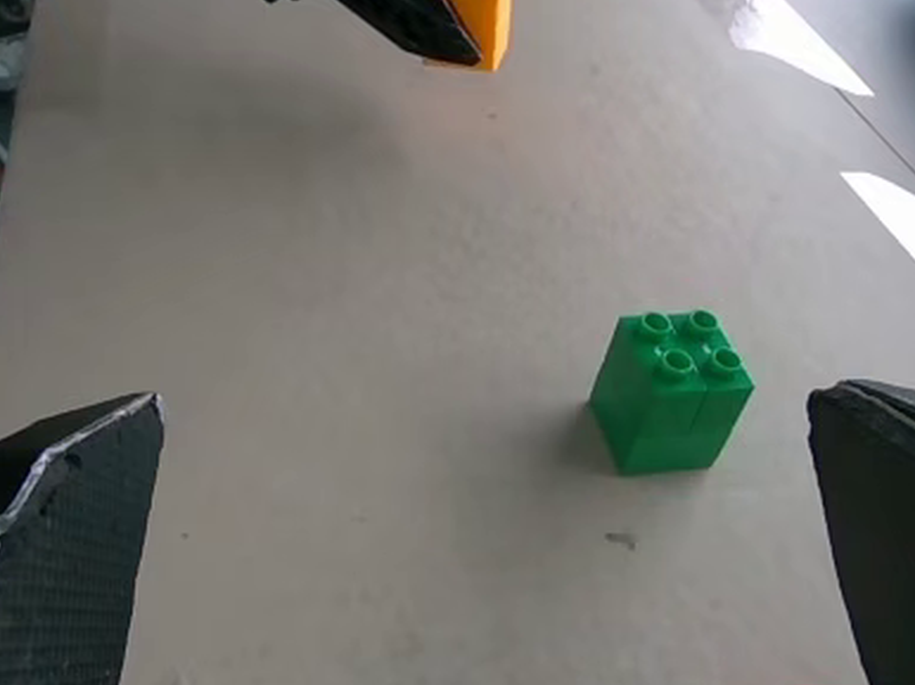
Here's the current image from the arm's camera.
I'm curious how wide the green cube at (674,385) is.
Looks like 48 mm.
